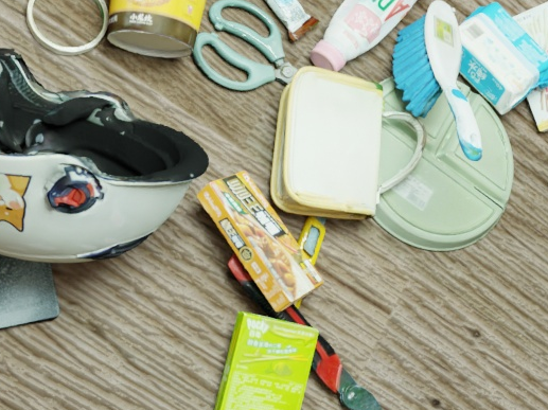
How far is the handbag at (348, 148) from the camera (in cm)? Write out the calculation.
Endpoints: (274, 142), (423, 142)
Actual span: about 17.2 cm
Span in pixels = 423 - 274 = 149 px
Focal length: about 970 px
Depth = focal length * actual span / span in pixels = 970 * 17.2 / 149 = 112.0 cm
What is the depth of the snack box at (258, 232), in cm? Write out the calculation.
Endpoints: (216, 179), (300, 299)
Actual span: about 15.8 cm
Span in pixels = sqrt((300 - 216)^2 + (299 - 179)^2) = 146 px
Depth = focal length * actual span / span in pixels = 970 * 15.8 / 146 = 105.0 cm
